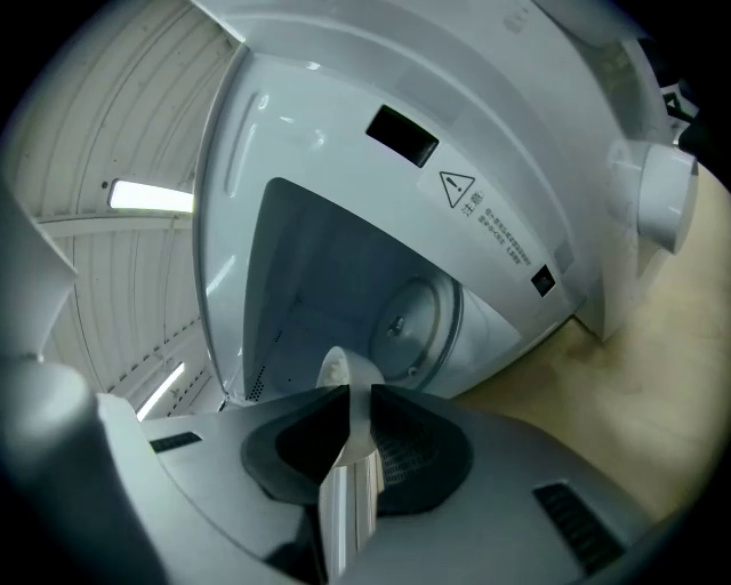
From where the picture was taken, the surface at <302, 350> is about 32.6 centimeters away.
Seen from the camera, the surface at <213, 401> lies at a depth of 289.3 centimeters.
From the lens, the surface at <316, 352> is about 34.2 centimeters away.
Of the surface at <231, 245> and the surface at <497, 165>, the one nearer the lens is the surface at <497, 165>.
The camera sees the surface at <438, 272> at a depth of 23.1 centimeters.
